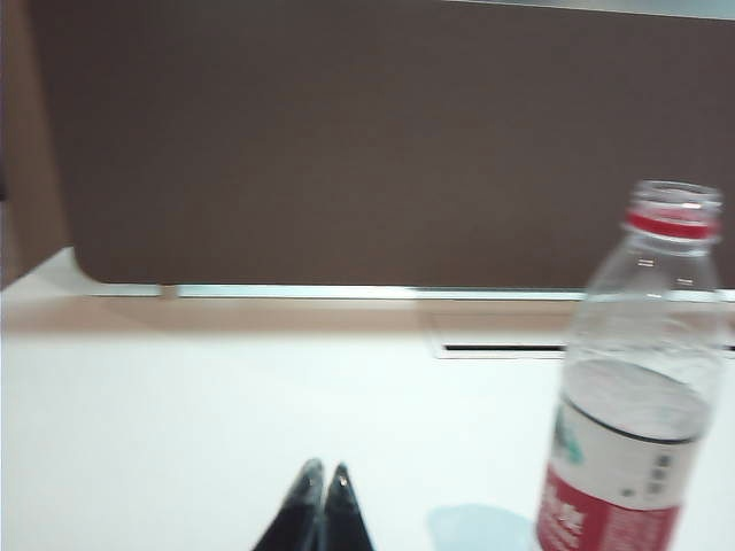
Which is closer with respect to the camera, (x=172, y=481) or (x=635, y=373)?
(x=635, y=373)

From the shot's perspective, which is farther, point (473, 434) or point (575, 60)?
point (575, 60)

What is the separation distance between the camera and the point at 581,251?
65.5 cm

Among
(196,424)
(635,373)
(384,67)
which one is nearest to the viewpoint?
(635,373)

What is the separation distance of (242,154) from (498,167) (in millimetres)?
287

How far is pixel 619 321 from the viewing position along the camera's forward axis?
218mm

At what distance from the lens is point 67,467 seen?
1.183 ft

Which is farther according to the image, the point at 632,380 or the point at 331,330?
the point at 331,330

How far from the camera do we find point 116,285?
0.64 m

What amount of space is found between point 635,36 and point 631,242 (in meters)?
0.45

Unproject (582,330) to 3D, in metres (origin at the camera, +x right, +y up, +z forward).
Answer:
(0.092, -0.024, 0.234)

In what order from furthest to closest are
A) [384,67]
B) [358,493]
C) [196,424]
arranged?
1. [384,67]
2. [196,424]
3. [358,493]

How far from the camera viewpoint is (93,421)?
40.8cm

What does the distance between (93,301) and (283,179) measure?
0.27 m

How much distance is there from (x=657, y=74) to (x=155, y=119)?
0.54 m

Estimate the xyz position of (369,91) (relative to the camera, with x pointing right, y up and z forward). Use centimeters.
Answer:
(-0.9, 19.6, 55.0)

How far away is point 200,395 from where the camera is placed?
0.45m

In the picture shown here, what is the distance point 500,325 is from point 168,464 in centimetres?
38.4

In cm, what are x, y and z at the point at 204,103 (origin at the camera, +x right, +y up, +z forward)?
(-17.8, 17.9, 54.1)

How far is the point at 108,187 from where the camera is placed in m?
0.57

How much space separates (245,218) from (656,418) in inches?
19.02

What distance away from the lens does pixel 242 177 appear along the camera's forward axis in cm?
57.7

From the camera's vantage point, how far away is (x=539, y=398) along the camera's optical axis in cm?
46.8
